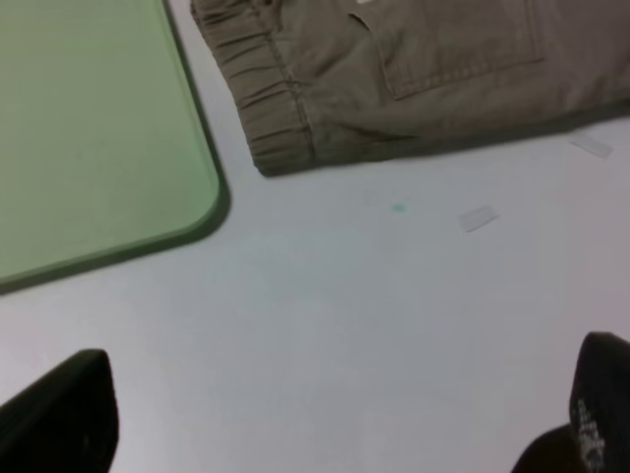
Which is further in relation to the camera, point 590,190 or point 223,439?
point 590,190

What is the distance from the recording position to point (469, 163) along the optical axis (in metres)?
0.43

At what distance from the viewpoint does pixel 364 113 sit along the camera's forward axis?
41.5cm

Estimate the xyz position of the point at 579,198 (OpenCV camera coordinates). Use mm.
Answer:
(184, -24, 419)

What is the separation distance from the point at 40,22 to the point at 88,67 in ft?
0.22

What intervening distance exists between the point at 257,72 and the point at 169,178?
97 millimetres

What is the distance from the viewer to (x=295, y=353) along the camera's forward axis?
359 millimetres

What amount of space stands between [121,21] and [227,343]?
0.939ft

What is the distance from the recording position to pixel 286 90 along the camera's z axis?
1.372 ft

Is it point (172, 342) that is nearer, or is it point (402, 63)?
point (172, 342)

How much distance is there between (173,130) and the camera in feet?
1.43

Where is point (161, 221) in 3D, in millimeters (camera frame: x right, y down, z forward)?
(-100, -8, 397)

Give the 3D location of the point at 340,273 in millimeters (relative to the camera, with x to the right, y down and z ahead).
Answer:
(17, 26, 385)

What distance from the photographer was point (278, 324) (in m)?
0.37

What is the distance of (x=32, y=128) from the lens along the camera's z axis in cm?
43.2

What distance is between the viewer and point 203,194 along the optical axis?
0.41 meters

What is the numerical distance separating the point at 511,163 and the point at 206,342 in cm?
24.7

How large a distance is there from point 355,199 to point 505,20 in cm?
18.7

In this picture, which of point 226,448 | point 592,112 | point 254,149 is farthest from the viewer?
point 592,112

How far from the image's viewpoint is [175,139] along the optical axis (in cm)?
43.0

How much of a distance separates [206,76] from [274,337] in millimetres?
218

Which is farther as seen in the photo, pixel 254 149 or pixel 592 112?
pixel 592 112

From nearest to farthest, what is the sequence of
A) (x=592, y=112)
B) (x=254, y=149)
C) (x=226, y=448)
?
(x=226, y=448) < (x=254, y=149) < (x=592, y=112)
